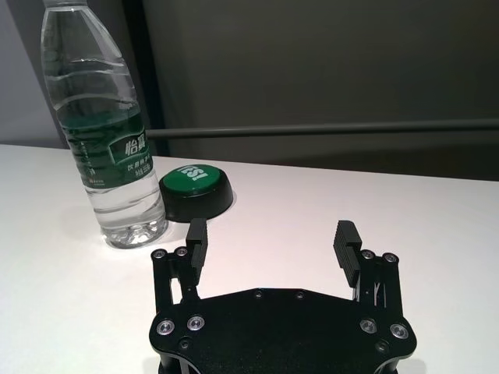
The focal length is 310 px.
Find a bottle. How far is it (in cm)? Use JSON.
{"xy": [89, 83], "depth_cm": 21.7}
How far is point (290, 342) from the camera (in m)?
0.097
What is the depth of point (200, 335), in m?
0.099
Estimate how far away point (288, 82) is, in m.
0.836
